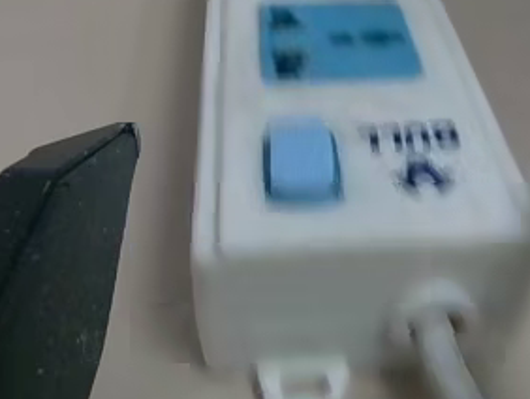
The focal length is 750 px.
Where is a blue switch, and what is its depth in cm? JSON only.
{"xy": [299, 143], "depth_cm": 12.6}
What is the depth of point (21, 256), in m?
0.066
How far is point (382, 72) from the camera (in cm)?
14.9
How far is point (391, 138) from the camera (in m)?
0.132
